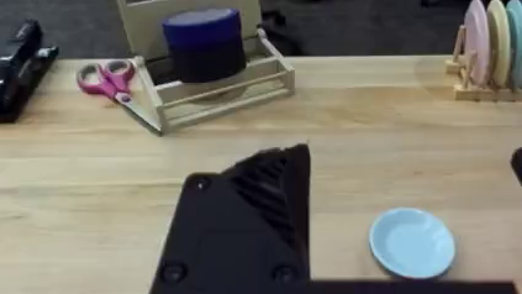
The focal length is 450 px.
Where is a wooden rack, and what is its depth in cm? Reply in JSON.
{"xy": [190, 116], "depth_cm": 57.6}
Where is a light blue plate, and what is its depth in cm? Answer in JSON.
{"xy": [412, 242], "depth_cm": 42.9}
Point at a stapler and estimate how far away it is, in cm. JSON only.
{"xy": [20, 71], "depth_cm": 62.1}
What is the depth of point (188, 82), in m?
0.563
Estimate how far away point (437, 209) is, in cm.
46.7
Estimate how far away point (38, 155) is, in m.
0.533
